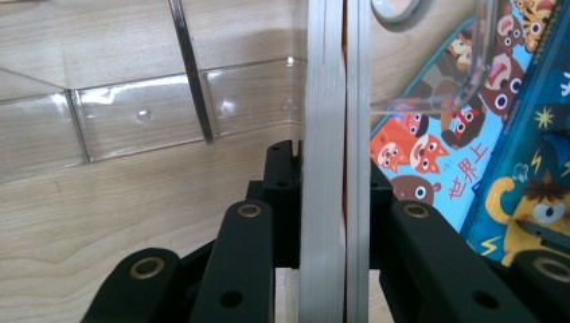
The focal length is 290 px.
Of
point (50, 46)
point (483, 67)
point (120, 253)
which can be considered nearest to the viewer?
point (50, 46)

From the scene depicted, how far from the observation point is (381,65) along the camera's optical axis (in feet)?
0.745

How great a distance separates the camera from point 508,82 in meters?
0.231

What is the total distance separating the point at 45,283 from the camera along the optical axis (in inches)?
7.70

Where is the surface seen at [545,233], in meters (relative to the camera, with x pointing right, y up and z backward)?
(0.197, -0.055, -0.219)

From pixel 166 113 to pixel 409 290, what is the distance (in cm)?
18.1

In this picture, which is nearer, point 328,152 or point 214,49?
point 328,152

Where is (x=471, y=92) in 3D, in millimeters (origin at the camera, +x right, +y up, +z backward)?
(145, 54, -225)

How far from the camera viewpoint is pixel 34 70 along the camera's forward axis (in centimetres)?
17.8

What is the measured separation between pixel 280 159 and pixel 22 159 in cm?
18.2

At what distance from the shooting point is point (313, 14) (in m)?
0.070

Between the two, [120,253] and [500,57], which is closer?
[120,253]

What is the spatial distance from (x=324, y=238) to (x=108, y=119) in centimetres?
18.0

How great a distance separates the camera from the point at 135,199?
0.659 ft

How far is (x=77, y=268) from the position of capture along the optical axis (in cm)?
19.9

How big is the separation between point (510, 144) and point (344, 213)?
0.752ft

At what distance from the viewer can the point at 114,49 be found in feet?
0.609
